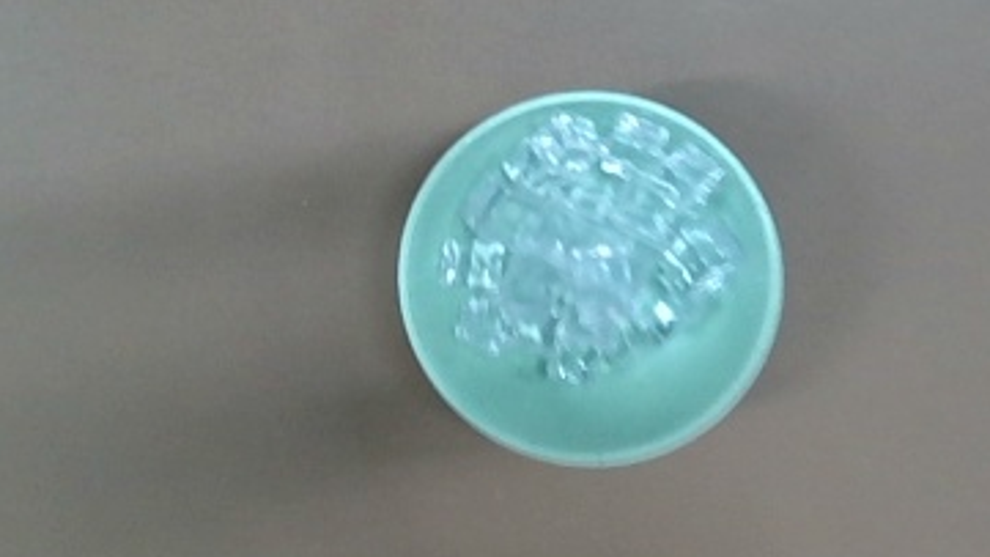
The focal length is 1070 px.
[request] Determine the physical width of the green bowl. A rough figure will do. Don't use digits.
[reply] Five inches
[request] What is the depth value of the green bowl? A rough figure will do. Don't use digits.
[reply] Sixteen inches
